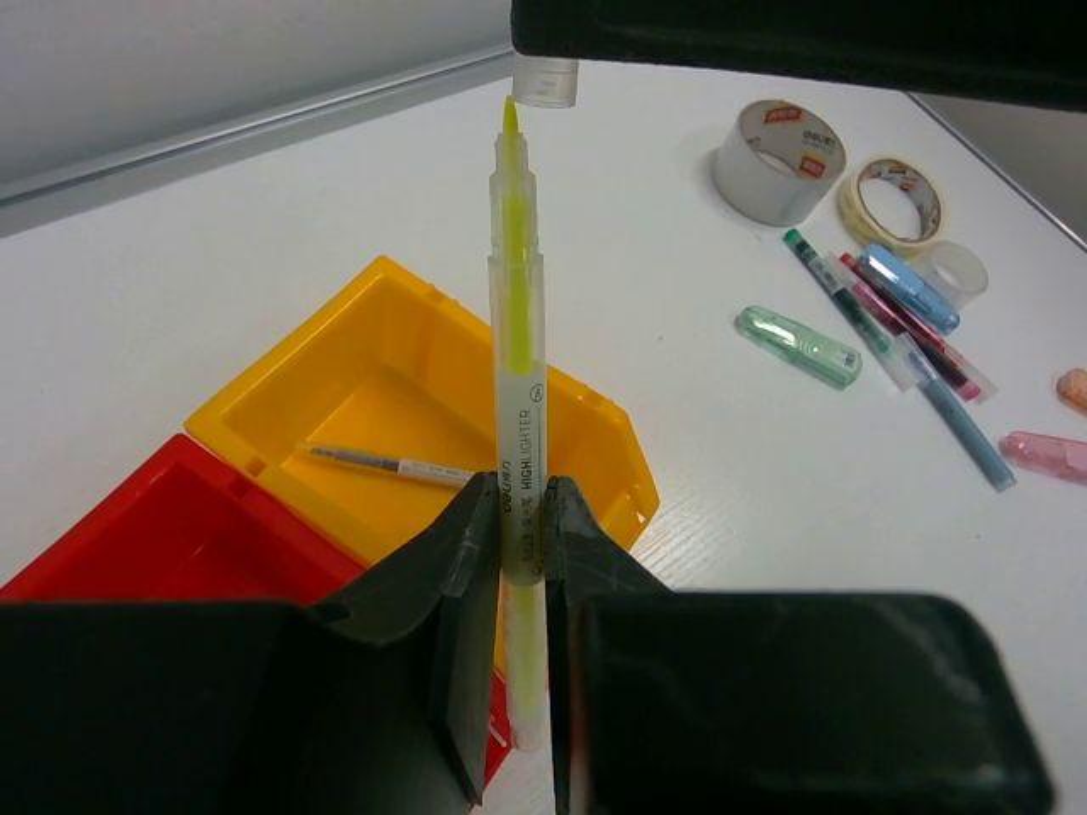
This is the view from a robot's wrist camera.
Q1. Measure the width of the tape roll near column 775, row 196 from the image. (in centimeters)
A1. about 7.9 centimeters

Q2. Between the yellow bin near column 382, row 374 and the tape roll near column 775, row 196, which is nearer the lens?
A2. the yellow bin

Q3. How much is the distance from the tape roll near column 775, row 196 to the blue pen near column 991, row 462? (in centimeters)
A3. about 22.7 centimeters

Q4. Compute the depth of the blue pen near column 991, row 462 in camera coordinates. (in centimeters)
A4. about 42.1 centimeters

